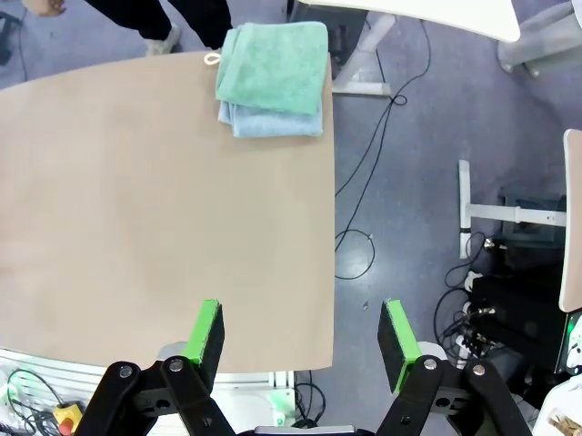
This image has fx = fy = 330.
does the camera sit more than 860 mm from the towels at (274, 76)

no

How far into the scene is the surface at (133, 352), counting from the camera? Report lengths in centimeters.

Looks like 56 cm.

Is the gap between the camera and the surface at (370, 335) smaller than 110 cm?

no

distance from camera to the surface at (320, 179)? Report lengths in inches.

The surface at (320, 179) sits about 22 in away.

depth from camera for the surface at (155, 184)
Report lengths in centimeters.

Roughly 54 cm from the viewpoint.

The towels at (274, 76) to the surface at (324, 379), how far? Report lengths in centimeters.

I'd say 147 cm.

